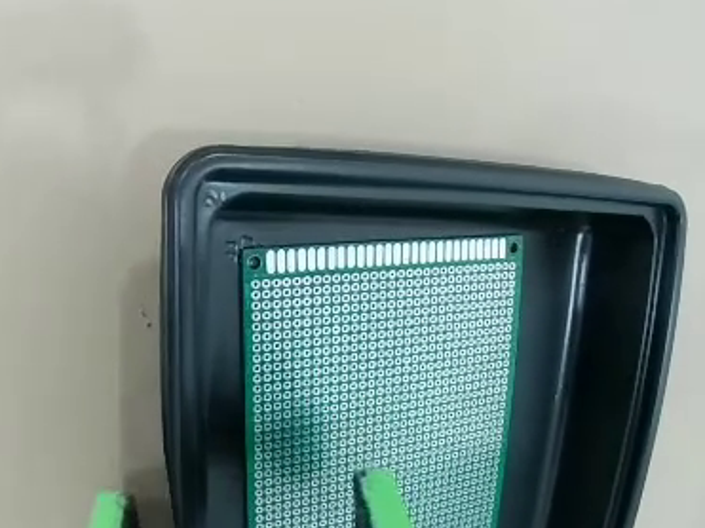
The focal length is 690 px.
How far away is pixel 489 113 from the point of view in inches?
7.01

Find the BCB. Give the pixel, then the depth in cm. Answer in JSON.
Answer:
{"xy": [379, 363], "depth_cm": 17.1}

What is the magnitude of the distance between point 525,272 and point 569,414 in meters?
0.048

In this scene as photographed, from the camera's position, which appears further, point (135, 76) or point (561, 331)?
point (561, 331)

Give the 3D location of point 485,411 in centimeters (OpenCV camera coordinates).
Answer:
(3.8, 4.1, 18.9)

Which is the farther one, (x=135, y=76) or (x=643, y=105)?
(x=643, y=105)

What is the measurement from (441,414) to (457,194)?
0.220 ft

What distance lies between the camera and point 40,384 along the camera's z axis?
13.6cm

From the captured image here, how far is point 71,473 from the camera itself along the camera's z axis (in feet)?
0.464

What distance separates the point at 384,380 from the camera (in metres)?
0.173

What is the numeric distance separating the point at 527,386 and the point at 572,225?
4.8cm

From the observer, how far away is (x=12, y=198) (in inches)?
5.06

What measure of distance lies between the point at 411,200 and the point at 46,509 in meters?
0.107

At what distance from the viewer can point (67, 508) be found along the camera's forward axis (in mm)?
142

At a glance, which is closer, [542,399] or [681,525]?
[542,399]

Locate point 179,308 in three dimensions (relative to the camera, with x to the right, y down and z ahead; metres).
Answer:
(-0.030, 0.008, 0.117)

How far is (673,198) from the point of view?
0.562 ft

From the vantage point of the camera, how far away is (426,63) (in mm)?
168
